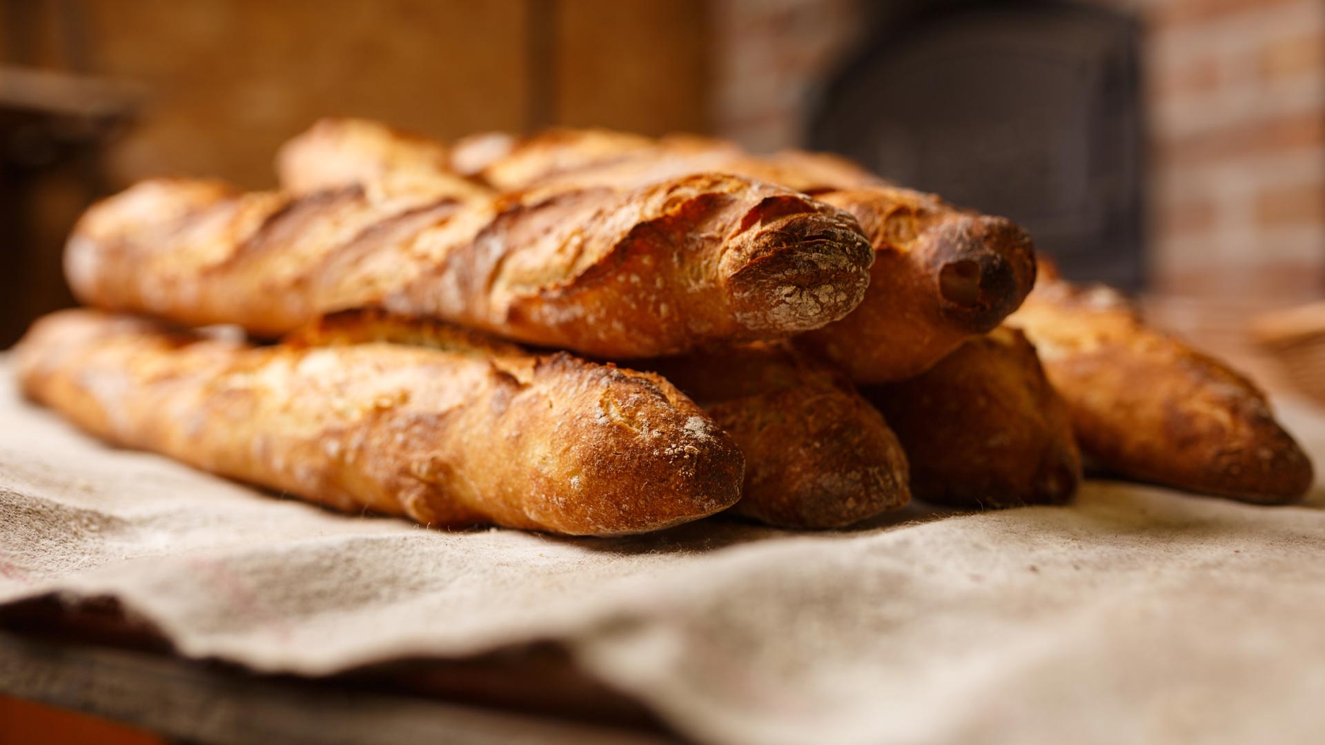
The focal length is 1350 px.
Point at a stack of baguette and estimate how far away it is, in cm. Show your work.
Position in the image: (622, 342)
Endpoints: (37, 323), (1261, 398)
Size in pixels = √((1261 - 37)² + (398 - 323)²) = 1226 px
Physical size ≈ 50.0 cm
Depth = focal length · physical size / size in pixels = 1350 · 50.0 / 1226 = 55.1 cm
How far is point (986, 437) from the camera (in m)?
0.541
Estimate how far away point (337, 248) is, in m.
0.630
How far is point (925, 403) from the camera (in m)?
0.558
